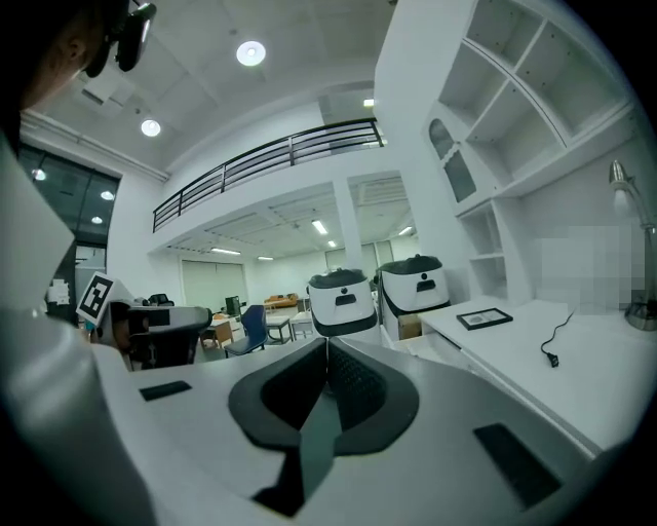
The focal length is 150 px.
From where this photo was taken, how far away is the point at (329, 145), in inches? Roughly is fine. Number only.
90

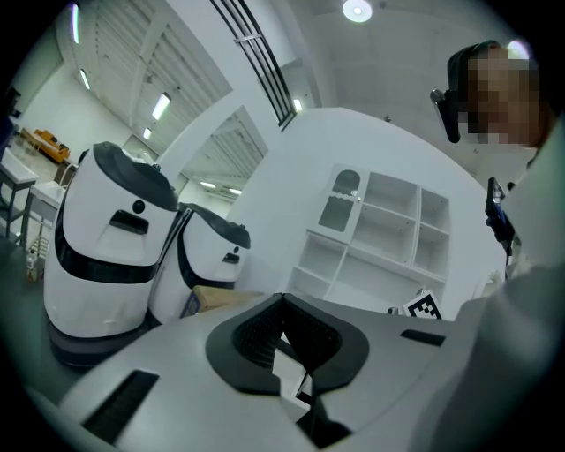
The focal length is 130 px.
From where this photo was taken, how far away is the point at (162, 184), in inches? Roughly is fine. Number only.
17

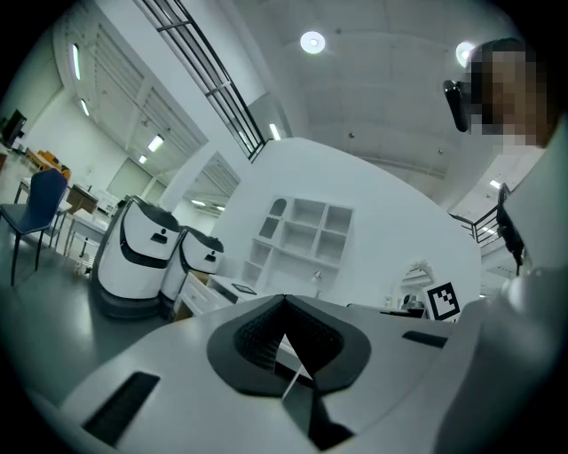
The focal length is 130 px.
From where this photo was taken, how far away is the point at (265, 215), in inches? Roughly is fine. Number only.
62

